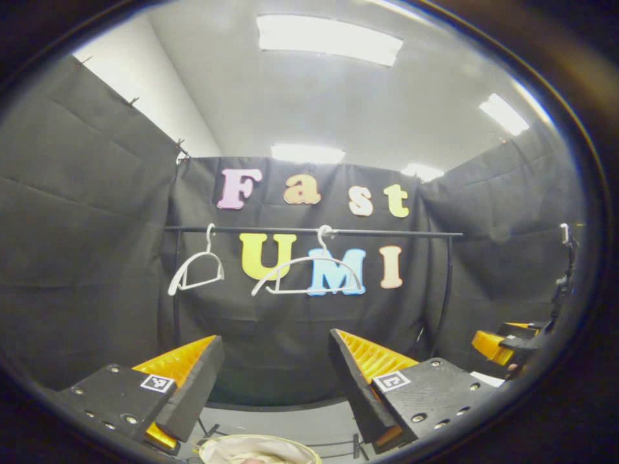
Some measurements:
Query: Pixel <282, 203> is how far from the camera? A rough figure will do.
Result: Approximately 127 centimetres.
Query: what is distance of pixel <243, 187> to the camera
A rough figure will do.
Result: Approximately 123 centimetres.
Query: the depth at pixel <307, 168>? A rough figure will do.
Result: Approximately 139 centimetres.
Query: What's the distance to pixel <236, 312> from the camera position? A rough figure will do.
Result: Approximately 100 centimetres.
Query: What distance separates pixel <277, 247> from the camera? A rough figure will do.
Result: Approximately 116 centimetres.
